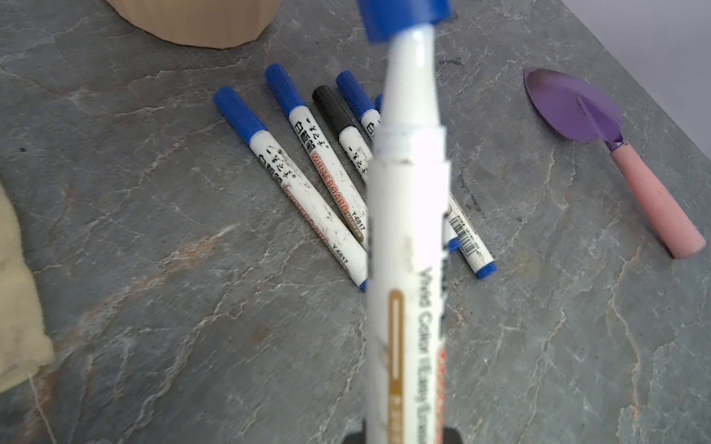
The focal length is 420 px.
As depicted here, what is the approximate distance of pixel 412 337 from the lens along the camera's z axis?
6.3cm

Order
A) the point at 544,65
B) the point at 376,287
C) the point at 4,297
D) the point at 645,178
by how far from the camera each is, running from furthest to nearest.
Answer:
the point at 544,65
the point at 645,178
the point at 4,297
the point at 376,287

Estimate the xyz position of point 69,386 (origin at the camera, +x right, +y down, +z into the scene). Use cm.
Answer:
(-10.7, 5.8, 17.3)

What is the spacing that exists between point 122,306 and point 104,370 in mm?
25

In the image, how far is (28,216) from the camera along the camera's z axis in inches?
7.79

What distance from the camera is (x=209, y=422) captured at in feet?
0.593

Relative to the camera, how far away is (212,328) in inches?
7.80

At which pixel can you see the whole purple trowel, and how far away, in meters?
(585,114), 0.354 meters

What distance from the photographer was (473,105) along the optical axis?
344mm

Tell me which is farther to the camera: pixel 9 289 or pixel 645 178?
pixel 645 178

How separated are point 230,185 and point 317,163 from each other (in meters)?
0.049

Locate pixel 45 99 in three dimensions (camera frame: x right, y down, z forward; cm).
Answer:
(-15.3, -5.7, 22.6)

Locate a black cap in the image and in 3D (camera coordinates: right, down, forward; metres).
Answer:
(332, 108), at (-0.013, -0.068, 0.274)

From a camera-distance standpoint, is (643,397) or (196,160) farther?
(643,397)

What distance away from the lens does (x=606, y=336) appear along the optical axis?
0.892 feet

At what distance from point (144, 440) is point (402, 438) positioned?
14.5cm

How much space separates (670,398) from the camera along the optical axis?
265 mm

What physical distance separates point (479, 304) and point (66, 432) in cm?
20.1

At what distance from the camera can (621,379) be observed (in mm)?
259
